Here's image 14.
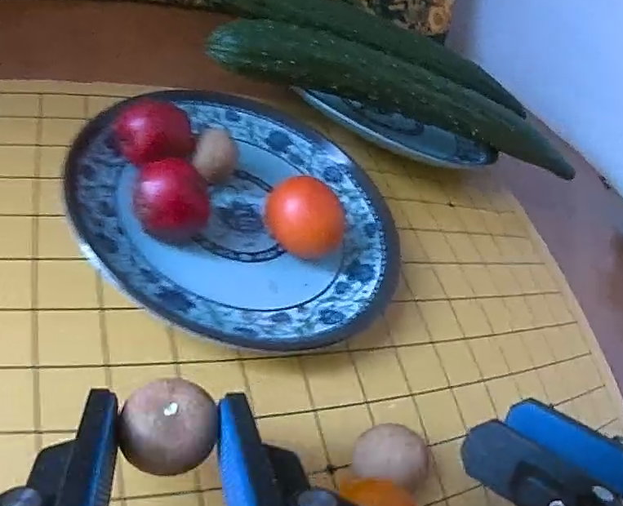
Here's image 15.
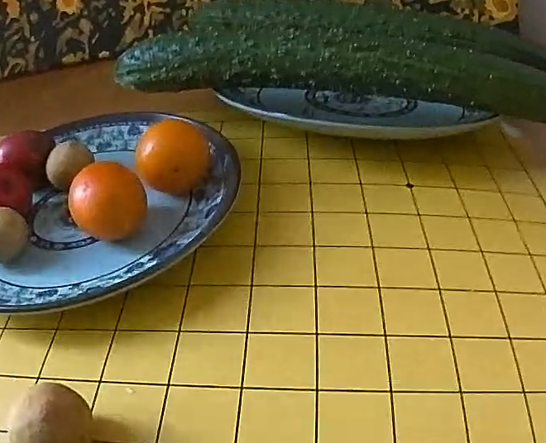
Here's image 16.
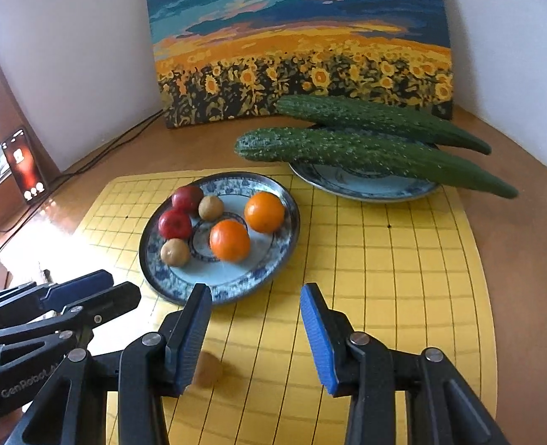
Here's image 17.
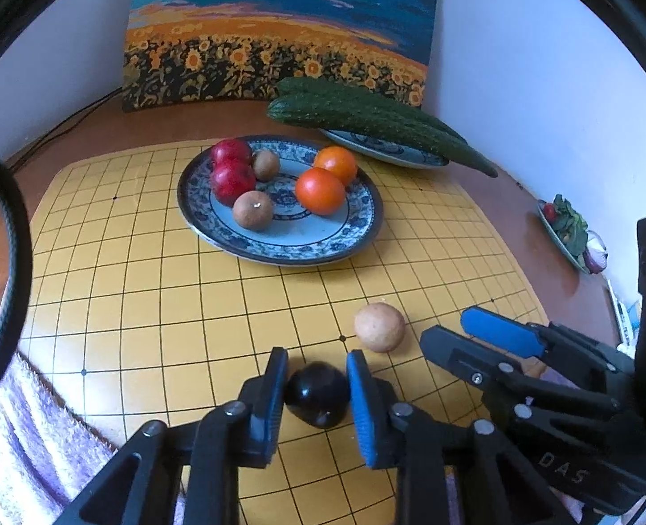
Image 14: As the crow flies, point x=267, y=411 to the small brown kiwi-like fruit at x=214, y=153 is 10.8 cm.
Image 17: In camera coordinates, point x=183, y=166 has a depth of 20.1 cm.
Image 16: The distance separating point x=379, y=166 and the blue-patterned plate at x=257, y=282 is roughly 13.8 cm.
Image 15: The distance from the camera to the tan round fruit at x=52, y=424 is 11.9 cm.
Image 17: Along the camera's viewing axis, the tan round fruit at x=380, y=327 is 12.8 cm out.
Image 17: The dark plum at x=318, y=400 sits 9.5 cm from the camera.
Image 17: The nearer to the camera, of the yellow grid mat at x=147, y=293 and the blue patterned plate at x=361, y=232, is the yellow grid mat.
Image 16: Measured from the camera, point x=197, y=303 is 10.0 cm away.
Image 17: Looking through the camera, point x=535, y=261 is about 27.1 cm away.
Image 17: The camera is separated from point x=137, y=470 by 4.3 cm.
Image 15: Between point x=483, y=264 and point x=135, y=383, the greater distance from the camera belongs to point x=483, y=264.
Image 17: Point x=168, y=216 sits 16.4 cm from the camera.
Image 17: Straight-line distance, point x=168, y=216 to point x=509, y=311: 28.0 cm.
